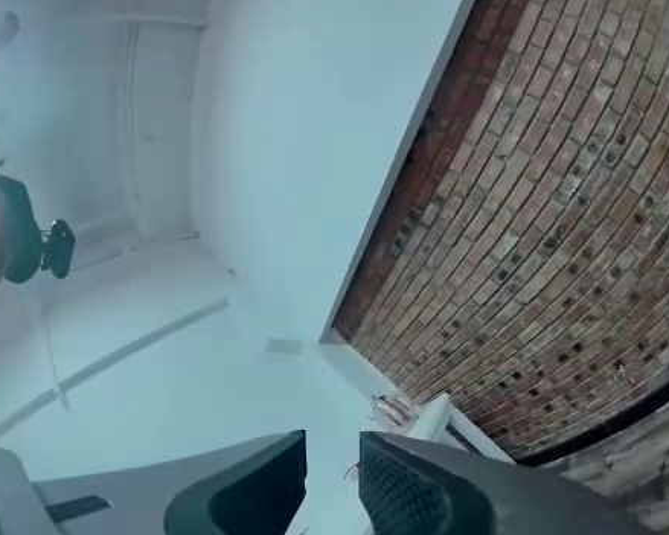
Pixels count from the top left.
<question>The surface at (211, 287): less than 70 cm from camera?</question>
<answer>No.</answer>
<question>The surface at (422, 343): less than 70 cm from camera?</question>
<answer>No.</answer>
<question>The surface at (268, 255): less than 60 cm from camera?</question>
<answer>No.</answer>
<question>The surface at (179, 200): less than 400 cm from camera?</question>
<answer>Yes.</answer>
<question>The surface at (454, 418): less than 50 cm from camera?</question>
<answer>No.</answer>
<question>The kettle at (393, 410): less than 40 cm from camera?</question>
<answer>No.</answer>
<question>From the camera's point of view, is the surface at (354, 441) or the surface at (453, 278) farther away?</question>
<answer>the surface at (354, 441)</answer>
